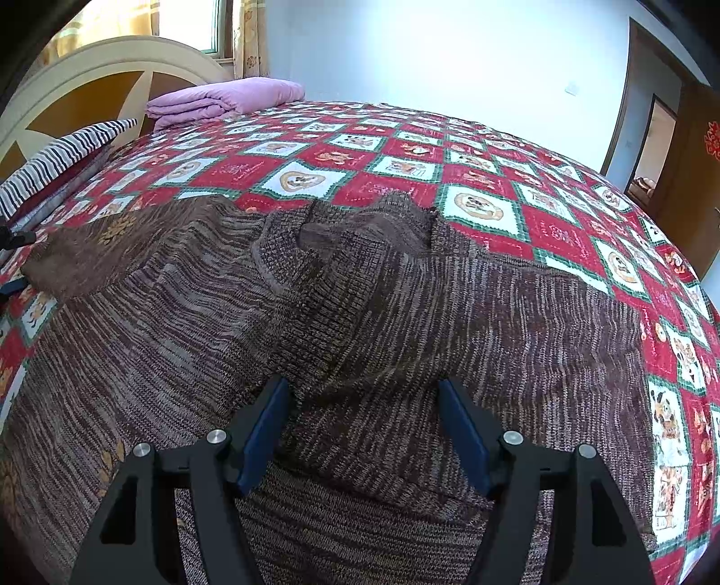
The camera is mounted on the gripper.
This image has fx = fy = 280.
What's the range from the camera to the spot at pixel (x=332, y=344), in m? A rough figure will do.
approx. 0.12 metres
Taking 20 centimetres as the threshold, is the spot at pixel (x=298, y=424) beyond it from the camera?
no
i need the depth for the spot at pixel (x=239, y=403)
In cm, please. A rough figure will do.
approx. 11 centimetres
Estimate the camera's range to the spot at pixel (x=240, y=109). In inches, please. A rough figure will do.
approx. 25 inches
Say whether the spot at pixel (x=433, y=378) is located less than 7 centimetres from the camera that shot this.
no
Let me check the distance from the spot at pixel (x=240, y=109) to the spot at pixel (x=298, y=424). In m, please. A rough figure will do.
approx. 0.95 metres
